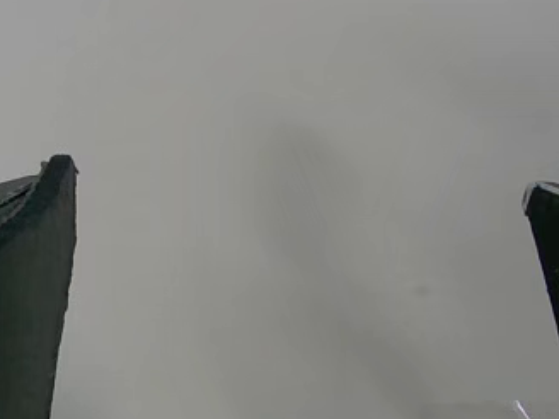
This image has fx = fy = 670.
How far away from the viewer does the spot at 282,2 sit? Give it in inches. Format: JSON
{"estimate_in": 7.1}
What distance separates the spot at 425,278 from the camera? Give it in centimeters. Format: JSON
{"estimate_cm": 14.7}
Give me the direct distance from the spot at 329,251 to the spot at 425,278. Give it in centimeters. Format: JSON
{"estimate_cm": 2.2}
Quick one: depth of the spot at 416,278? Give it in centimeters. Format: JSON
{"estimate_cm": 14.7}
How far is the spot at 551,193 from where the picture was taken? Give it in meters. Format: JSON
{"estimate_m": 0.097}
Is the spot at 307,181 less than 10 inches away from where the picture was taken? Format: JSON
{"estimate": true}
